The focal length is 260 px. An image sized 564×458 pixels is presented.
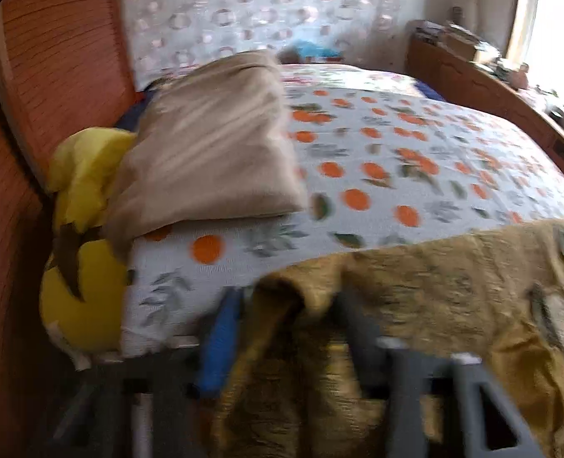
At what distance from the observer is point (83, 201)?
0.241 metres

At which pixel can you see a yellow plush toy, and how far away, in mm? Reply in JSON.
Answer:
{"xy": [85, 285], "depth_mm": 207}

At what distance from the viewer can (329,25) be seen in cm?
144.0

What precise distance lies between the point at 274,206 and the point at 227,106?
4.05 inches

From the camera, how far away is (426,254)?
12.3cm

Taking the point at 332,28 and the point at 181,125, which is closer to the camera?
the point at 181,125

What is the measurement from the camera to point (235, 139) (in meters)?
0.160

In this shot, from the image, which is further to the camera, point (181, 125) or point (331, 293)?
point (181, 125)

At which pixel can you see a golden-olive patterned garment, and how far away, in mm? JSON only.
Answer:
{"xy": [439, 285], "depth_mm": 114}

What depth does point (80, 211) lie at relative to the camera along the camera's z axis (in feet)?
0.773

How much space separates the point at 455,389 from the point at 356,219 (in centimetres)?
11.6

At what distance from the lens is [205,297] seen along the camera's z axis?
118 mm

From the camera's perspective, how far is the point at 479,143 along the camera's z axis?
244 mm

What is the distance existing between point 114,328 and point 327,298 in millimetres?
243

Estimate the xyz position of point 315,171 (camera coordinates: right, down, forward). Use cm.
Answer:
(2.4, -4.1, 18.0)

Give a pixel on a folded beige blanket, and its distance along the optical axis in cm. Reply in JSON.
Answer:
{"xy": [210, 152], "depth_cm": 15.5}

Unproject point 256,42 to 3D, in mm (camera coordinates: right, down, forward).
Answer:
(-189, -1354, 1500)

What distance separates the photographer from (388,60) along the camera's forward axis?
5.468 feet

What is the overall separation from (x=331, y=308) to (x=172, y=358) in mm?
63

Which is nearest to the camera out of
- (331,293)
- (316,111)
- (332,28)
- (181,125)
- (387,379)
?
(387,379)
